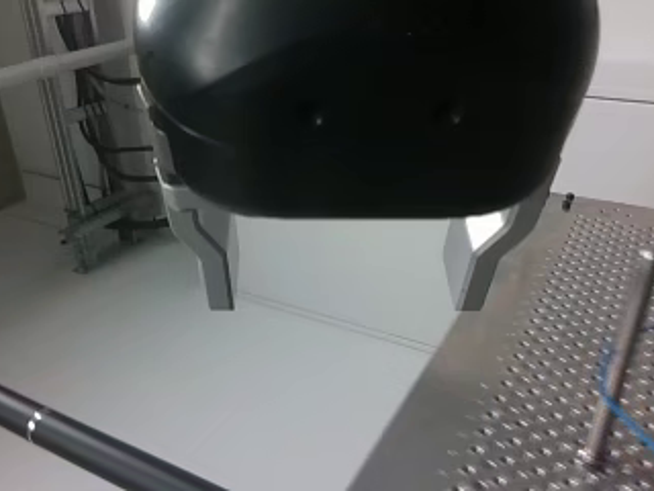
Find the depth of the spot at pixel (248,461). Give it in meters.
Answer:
About 1.290 meters
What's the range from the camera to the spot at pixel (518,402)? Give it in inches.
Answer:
About 18.5 inches
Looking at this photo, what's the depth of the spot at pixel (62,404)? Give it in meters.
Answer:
About 1.453 meters
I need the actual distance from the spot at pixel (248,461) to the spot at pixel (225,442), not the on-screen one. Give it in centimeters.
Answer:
About 7.7 centimeters
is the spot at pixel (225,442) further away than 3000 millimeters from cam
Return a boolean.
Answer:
False
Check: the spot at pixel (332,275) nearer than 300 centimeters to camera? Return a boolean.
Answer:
True
